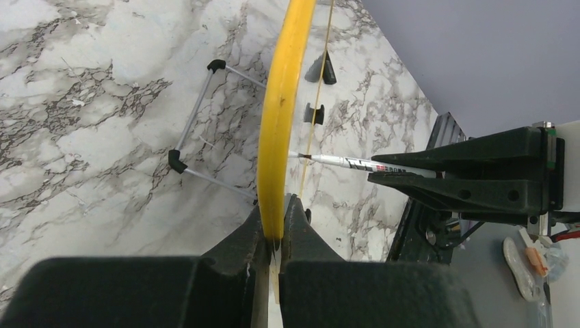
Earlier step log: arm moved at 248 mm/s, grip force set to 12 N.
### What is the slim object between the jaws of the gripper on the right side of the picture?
A white pen or marker

### Work out which of pixel <492, 33> and pixel <30, 173> is closer to the camera.
pixel <30, 173>

### What's the distance to the marker near <342, 162> from the camera position? Give it in cm. Number only.
26.2

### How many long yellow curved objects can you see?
There is one long yellow curved object.

### How far would I have to move to get from the marker near <342, 162> to pixel <400, 277> in a straight line? Give it in cm. Number only.
23.2

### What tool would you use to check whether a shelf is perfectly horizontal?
A spirit level

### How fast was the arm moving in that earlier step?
248 mm/s

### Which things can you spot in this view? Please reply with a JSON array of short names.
["yellow curved object", "white pen or marker", "black robot gripper", "metal frame with black corners", "marble-patterned tabletop"]

